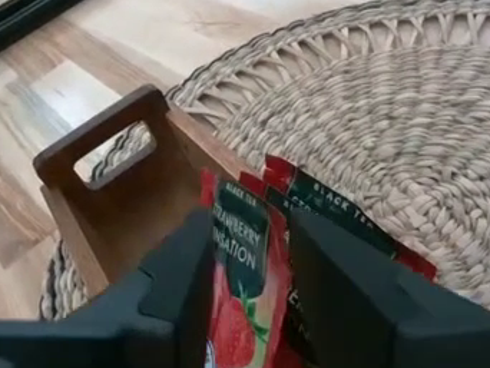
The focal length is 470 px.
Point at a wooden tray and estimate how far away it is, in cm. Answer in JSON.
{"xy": [115, 212], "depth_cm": 24.1}
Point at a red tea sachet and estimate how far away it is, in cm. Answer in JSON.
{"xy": [250, 224], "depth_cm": 13.2}
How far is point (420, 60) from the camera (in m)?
0.277
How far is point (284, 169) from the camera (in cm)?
15.9
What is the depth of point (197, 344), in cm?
7.5
